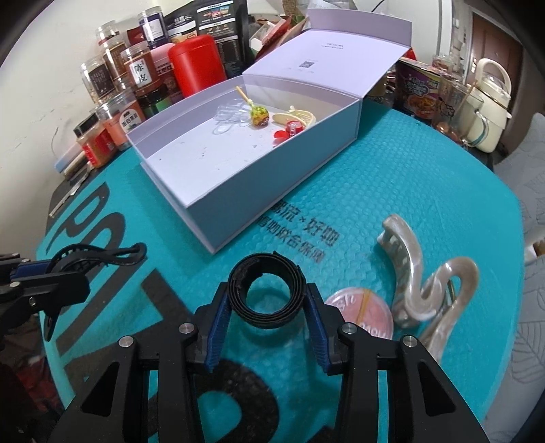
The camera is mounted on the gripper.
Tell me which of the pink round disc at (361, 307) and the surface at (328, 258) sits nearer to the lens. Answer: pink round disc at (361, 307)
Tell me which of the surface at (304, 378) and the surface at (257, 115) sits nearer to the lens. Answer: surface at (304, 378)
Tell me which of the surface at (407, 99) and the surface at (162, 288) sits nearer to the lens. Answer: surface at (162, 288)
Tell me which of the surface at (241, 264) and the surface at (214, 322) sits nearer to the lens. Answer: surface at (214, 322)
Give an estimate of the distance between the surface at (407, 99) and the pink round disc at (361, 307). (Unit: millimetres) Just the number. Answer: 400
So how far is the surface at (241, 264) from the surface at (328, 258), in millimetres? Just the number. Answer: 73
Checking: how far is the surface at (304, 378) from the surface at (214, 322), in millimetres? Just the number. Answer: 79
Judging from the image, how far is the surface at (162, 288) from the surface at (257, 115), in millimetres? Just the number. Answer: 237
